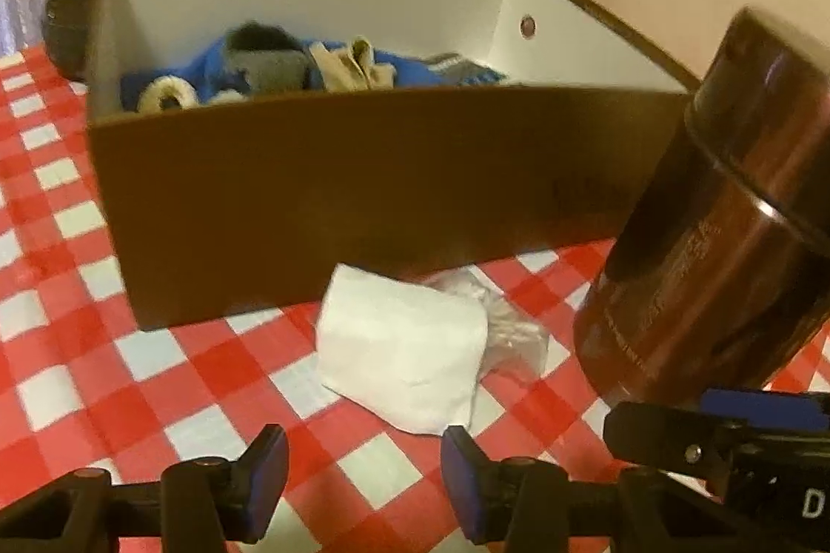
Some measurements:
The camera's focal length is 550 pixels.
<question>To centre the brown box @ (231,209) in a zoomed-in view, which direction should the view window pan, right or left?</question>
<answer>left</answer>
<question>If this photo were printed across a two-page spread, which page would the brown box @ (231,209) be on, right or left?</question>
<answer>left</answer>
